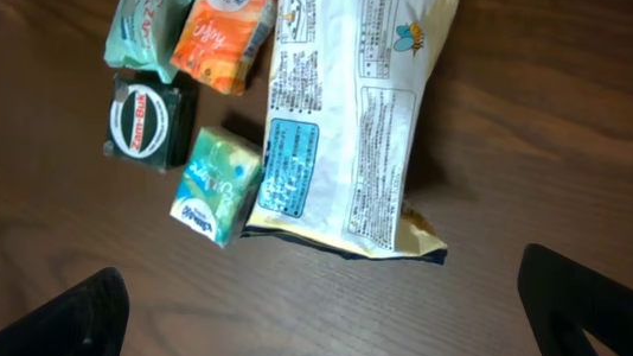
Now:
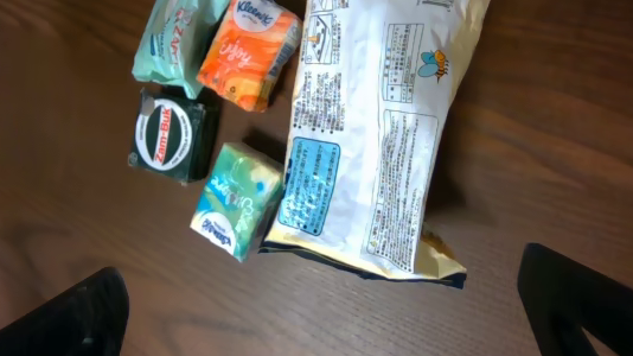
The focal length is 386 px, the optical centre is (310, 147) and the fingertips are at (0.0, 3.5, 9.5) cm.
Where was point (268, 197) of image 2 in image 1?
[248, 181]
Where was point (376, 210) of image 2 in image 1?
[356, 190]
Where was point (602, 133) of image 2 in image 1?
[579, 105]
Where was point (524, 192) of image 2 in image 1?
[504, 167]
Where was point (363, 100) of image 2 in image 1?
[340, 78]
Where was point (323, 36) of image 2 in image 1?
[297, 13]
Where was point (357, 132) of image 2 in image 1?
[335, 111]
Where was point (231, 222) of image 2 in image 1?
[211, 208]
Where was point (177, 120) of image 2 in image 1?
[152, 106]
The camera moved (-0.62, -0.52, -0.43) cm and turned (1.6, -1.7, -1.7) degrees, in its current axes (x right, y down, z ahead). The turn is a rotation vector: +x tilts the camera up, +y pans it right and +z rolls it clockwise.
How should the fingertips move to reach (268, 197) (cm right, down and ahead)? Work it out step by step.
Match in image 1: (248, 181)
Lens distortion: small
Without the rotation = (248, 181) rotated by (-1.6, 1.7, 1.7) degrees = (258, 190)
Parallax in x = 258 - 268 = -10 px
Pixels from centre = 258 - 310 = -52 px
Depth = (focal length × move right - pixels from centre × move ahead) / parallax = (386 × (-0.62) - (-52) × (-0.43)) / (-10) = (-239.32 - 22.36) / (-10) = -261.68 / (-10) = 26.2 cm
Right of the camera = (x - centre x) × depth / focal length = (268 - 310) × 26.2 / 386 = -2.9 cm
Down from the camera = (y - centre y) × depth / focal length = (197 - 147) × 26.2 / 386 = 3.4 cm
Offset = (right, down, depth) - fingertips = (-2.9, 3.4, 26.2) - (0.0, 3.5, 9.5) = (-2.9, -0.1, 16.7) cm
Is that point where the fingertips would close? no
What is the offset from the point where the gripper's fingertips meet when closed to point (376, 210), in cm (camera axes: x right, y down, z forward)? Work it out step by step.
Match in image 1: (356, 190)
Lens distortion: small
Without the rotation = (356, 190) rotated by (-1.6, 1.7, 1.7) degrees = (366, 203)
Parallax in x = 366 - 376 = -10 px
Pixels from centre = 366 - 310 = 56 px
Depth = (focal length × move right - pixels from centre × move ahead) / parallax = (386 × (-0.62) - 56 × (-0.43)) / (-10) = (-239.32 - (-24.08)) / (-10) = -215.24 / (-10) = 21.5 cm
Right of the camera = (x - centre x) × depth / focal length = (376 - 310) × 21.5 / 386 = 3.7 cm
Down from the camera = (y - centre y) × depth / focal length = (210 - 147) × 21.5 / 386 = 3.5 cm
Offset = (right, down, depth) - fingertips = (3.7, 3.5, 21.5) - (0.0, 3.5, 9.5) = (3.7, 0.0, 12.0) cm
Is that point where the fingertips would close? no
